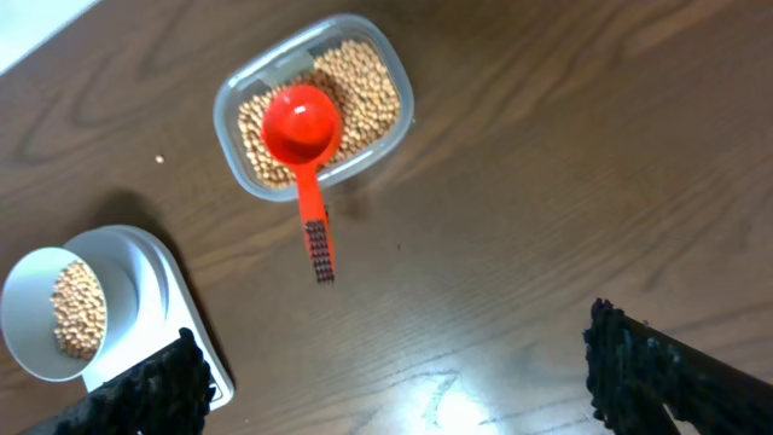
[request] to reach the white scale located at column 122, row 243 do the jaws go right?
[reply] no
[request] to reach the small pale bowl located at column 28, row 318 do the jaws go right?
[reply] no
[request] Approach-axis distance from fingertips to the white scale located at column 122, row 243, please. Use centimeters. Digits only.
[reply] 26.5
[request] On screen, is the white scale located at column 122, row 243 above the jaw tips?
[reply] yes
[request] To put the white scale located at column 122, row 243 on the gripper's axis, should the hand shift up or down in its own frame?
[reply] down
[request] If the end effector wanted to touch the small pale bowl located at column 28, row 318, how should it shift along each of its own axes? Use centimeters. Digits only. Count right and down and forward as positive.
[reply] -34.1, 17.3, 22.3
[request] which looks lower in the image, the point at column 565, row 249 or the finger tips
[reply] the finger tips
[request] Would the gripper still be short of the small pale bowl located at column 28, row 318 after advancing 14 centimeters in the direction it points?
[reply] yes
